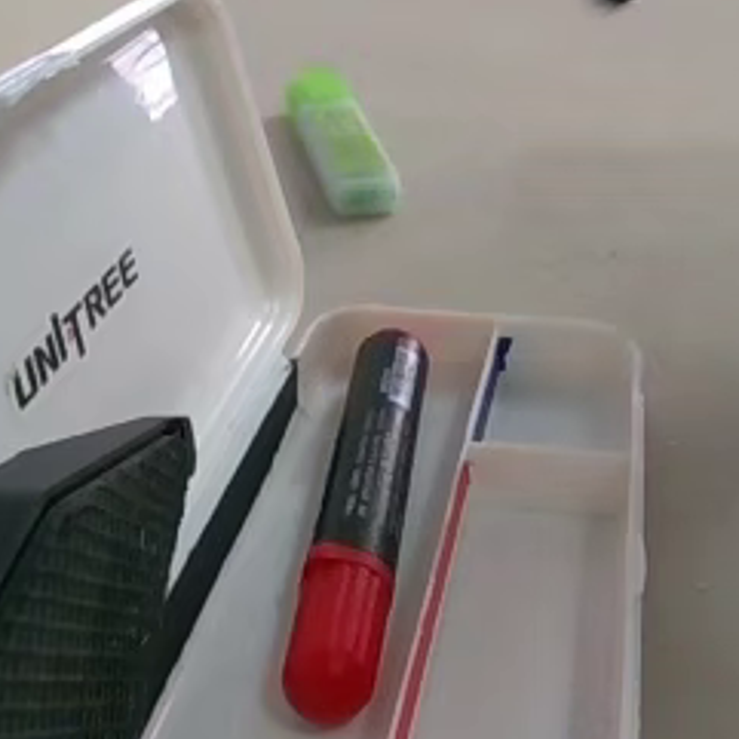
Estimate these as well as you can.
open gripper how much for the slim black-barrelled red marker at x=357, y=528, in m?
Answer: about 0.016 m
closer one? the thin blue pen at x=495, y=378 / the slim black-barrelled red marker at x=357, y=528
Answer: the slim black-barrelled red marker
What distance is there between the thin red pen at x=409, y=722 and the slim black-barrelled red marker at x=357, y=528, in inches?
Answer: about 1.7 in
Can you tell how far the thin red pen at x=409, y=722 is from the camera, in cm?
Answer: about 21.2 cm
